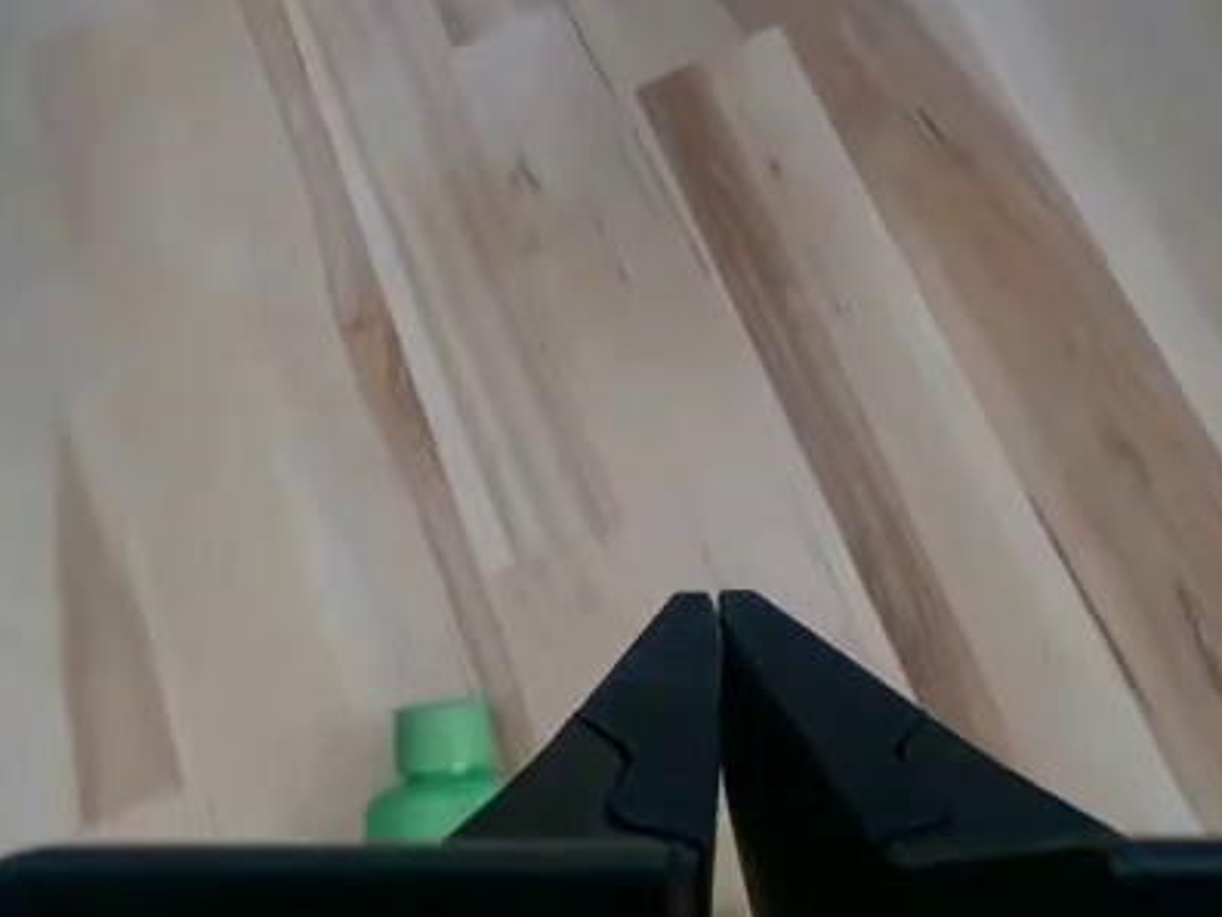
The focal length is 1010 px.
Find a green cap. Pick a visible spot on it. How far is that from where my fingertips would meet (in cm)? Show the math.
Where the fingertips would meet: at (734, 627), depth ≈ 10.9 cm
Green cap: at (445, 745), depth ≈ 23.3 cm
Forward = object depth - fingertip depth = 23.3 - 10.9 = 12.4 cm
Right of the fingertips ≈ -5.5 cm
Down from the fingertips ≈ 4.9 cm
Distance = √(forward² + right² + down²) = √(12.4² + (-5.5)² + 4.9²) = 14.4 cm
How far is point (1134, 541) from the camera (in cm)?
22.9
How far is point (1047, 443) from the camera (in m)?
0.238
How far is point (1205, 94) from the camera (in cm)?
25.0
